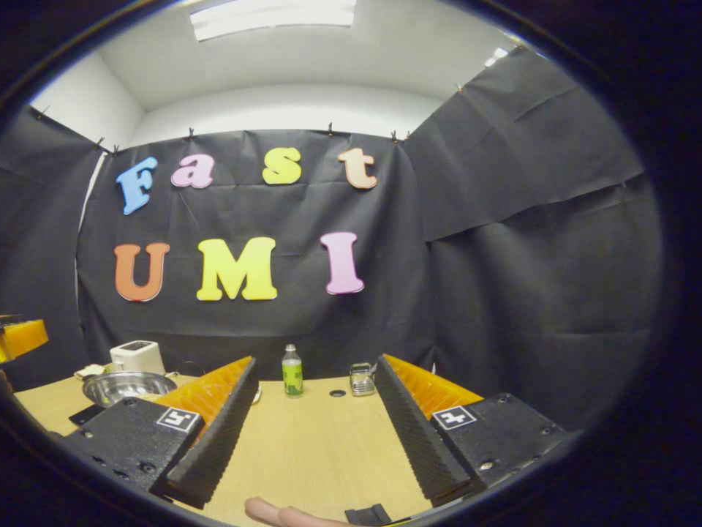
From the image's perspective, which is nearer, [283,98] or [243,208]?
[243,208]

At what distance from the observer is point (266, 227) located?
0.996 meters

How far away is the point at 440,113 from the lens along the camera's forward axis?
88.7cm

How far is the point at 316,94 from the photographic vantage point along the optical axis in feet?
4.965

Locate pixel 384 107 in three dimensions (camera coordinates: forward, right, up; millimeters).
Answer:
(1659, 375, 1580)

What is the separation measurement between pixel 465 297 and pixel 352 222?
627 millimetres

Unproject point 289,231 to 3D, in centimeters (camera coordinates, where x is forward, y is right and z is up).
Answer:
(101.7, -27.3, 16.4)

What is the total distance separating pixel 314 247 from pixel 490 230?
2.404 feet

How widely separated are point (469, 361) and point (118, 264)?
1.584m

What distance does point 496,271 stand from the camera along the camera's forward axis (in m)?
0.712

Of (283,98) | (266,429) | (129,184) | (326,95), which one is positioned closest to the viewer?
(266,429)

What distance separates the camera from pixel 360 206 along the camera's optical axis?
1112 mm

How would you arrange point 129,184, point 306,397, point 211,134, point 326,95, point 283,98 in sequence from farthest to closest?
point 326,95 > point 283,98 > point 211,134 > point 129,184 > point 306,397

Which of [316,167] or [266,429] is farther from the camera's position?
[316,167]

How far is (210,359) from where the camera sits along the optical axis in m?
0.790

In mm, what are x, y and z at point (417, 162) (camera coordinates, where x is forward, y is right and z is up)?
(1151, 388, 619)

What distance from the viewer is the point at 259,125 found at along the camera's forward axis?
1.253m

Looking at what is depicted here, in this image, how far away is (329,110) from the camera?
1.501 metres

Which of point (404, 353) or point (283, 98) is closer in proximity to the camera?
point (404, 353)

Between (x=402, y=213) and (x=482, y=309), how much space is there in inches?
25.18

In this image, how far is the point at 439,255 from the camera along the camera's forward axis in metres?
1.030

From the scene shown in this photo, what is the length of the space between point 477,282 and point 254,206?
3.370 feet

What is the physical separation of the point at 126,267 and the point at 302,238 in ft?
2.796
